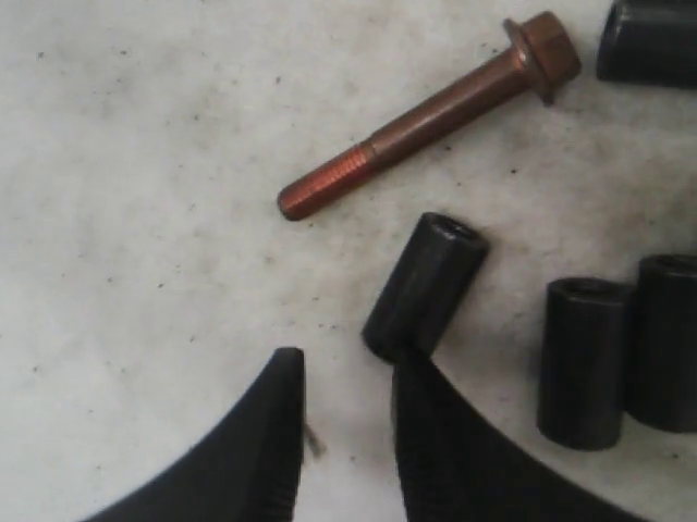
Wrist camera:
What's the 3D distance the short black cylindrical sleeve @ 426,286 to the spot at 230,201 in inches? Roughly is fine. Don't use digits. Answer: two inches
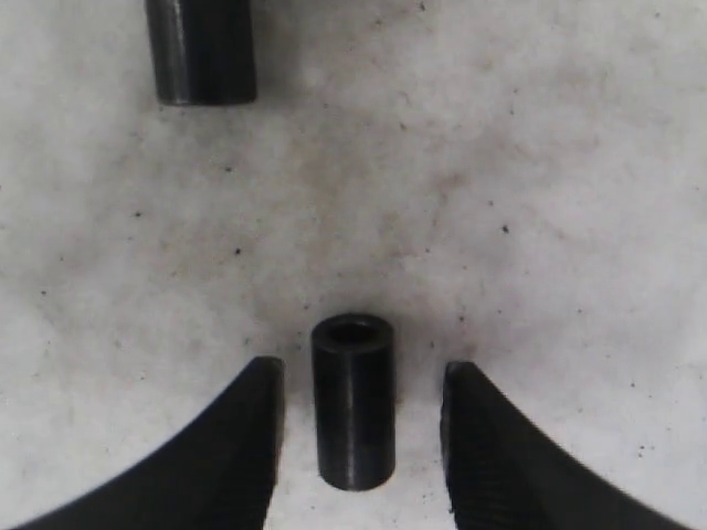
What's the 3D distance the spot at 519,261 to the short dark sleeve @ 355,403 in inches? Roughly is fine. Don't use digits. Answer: two inches
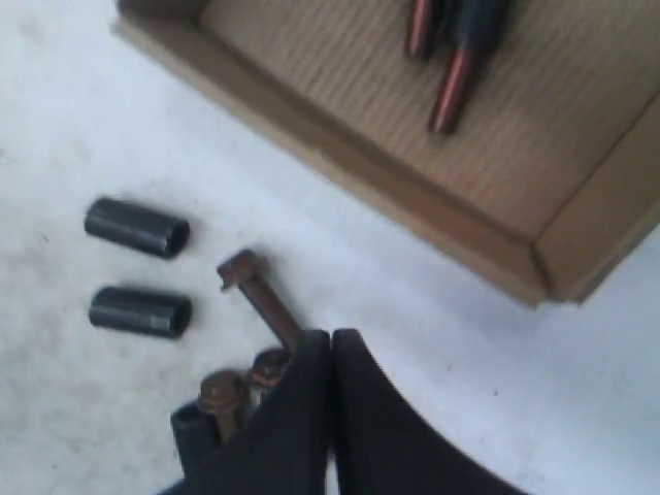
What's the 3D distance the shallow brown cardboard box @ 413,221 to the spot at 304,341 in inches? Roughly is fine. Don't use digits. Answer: two inches
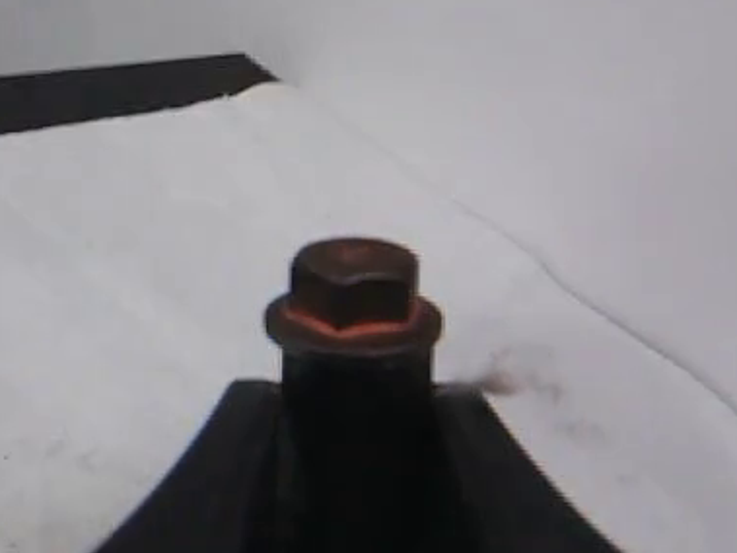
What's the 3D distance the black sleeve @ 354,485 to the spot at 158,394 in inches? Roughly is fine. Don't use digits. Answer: seventeen inches
